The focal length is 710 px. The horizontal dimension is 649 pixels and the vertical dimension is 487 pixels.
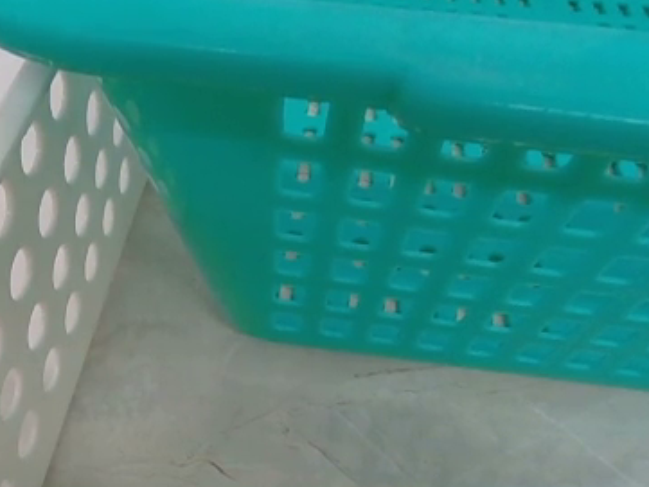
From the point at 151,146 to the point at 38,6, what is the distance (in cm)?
3.1

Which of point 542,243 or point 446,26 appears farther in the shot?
point 542,243

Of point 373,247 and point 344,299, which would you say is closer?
point 373,247

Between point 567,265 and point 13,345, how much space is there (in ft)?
0.305

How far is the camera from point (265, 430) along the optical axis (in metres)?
0.155

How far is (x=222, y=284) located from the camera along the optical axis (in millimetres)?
148

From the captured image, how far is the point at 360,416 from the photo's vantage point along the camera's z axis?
161 mm

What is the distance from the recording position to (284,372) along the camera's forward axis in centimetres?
16.6

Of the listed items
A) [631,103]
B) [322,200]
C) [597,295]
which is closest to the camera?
[631,103]

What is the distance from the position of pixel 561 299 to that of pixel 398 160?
0.167 feet

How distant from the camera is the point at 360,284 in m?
0.135

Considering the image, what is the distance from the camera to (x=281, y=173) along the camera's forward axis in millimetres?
106

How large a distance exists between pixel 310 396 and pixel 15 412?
70mm

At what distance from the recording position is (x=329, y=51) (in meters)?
0.072

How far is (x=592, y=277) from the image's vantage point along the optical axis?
123mm

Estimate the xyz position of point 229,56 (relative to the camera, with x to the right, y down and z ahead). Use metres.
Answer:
(-0.010, -0.019, 0.072)

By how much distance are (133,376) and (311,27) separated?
111 mm

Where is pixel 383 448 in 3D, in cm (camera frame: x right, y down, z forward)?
(1.3, 4.6, 15.6)

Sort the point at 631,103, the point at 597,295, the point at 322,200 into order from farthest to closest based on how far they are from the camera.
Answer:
the point at 597,295
the point at 322,200
the point at 631,103

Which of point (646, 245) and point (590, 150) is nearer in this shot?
point (590, 150)

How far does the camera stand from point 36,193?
0.110m

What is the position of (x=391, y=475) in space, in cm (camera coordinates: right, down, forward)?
(1.4, 5.0, 15.2)

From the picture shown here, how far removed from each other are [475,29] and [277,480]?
10.6cm
